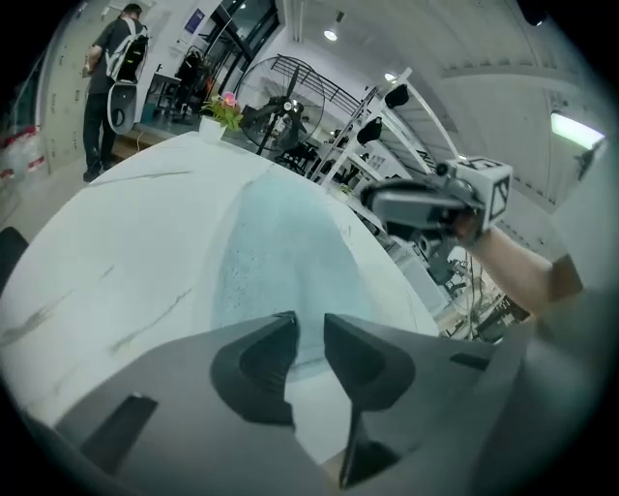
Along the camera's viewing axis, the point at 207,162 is 252 millimetres out.
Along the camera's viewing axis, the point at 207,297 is 100 millimetres out.
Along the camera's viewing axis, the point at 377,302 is 232 millimetres out.
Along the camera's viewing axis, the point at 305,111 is 1017 millimetres out.
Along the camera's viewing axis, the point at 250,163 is 383 millimetres out.
